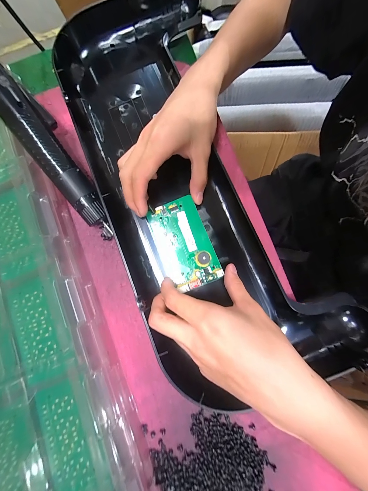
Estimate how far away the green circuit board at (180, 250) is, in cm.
23.6
